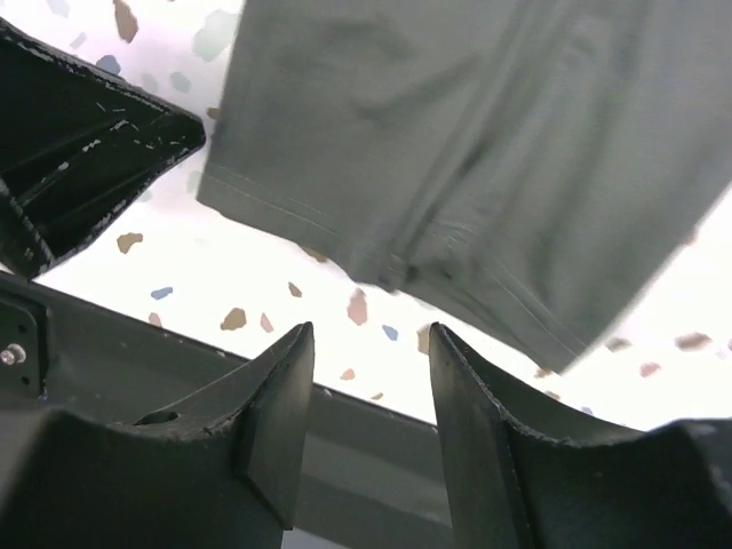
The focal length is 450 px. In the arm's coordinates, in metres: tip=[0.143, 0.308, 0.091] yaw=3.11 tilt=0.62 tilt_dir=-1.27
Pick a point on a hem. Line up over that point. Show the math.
Hem: pixel (378, 246)
Spot straight below the gripper: (403, 280)
Offset right in the image ≈ -0.012 m
Offset up in the image ≈ 0.017 m
Image right, in the arm's axes = (cos(yaw), sin(yaw)) = (cos(3.11), sin(3.11)) = (-1.000, 0.032)
Image up, in the arm's axes = (-sin(yaw), cos(yaw)) = (-0.032, -1.000)
Move = offset right · image right + offset up · image up = -0.012 · (-1.000, 0.032) + 0.017 · (-0.032, -1.000) = (0.011, -0.017) m
New position = tip + move = (0.143, 0.308) + (0.011, -0.017) = (0.154, 0.291) m
Length of the move = √(0.011² + (-0.017)²) = 0.02025 m
Lined up before moving (within 0.02 m)? 0.02025 ≥ 0.02, so no
